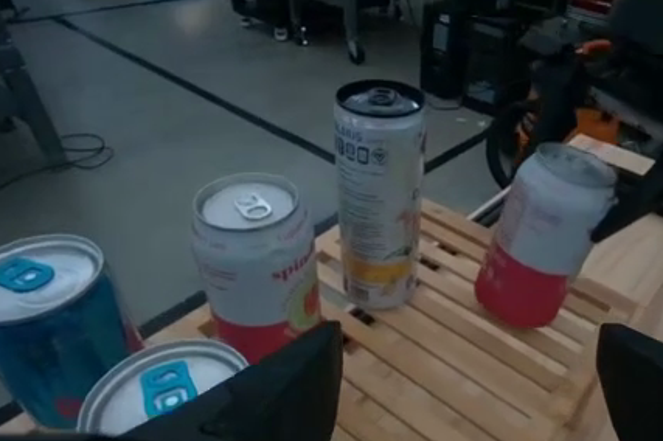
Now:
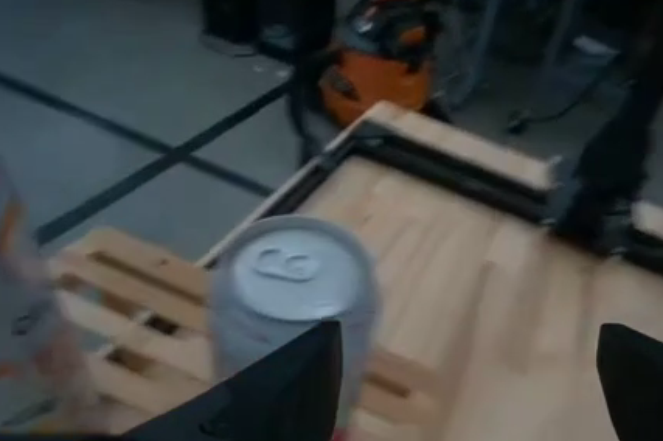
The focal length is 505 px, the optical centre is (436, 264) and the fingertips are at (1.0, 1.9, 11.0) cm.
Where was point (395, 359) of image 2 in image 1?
[600, 288]
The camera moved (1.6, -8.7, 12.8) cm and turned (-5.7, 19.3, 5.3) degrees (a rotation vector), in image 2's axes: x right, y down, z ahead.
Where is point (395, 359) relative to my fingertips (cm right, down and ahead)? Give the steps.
Match in image 1: (600, 288)
Lens distortion: small
Without the rotation = (600, 288) rotated by (5.7, -19.3, -5.3) degrees = (424, 231)
Parallax in y = 231 - 359 = -128 px
Pixels from centre = 231 - 264 = -33 px
Depth = (focal length * move down - pixels from centre * move ahead) / parallax = (505 * (-8.7) - (-33) * 12.8) / (-128) = (-4393.5 - (-422.4)) / (-128) = -3971.1 / (-128) = 31.0 cm
Right of the camera = (x - centre x) * depth / focal length = (395 - 436) * 31.0 / 505 = -2.5 cm
Down from the camera = (y - centre y) * depth / focal length = (359 - 264) * 31.0 / 505 = 5.8 cm
Offset = (right, down, depth) - fingertips = (-2.5, 5.8, 31.0) - (1.0, 1.9, 11.0) = (-3.5, 3.9, 20.0) cm
Between the fingers? no
